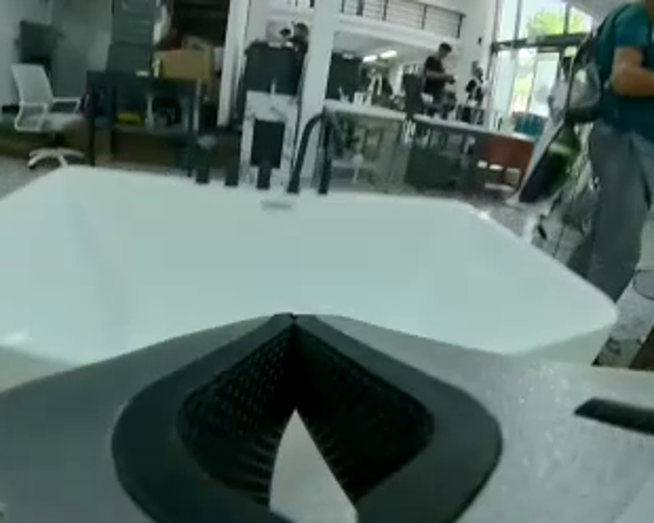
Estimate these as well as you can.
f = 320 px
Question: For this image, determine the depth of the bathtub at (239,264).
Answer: 91.9 centimetres.

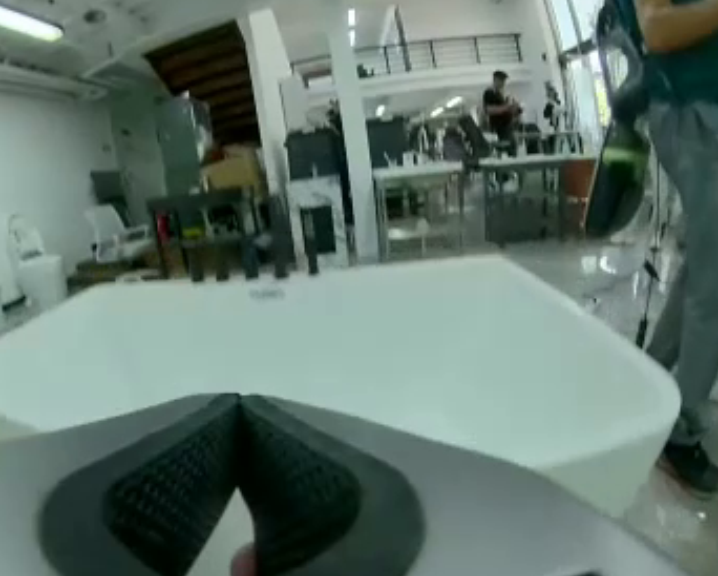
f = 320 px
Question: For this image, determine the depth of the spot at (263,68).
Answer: 293.0 centimetres.

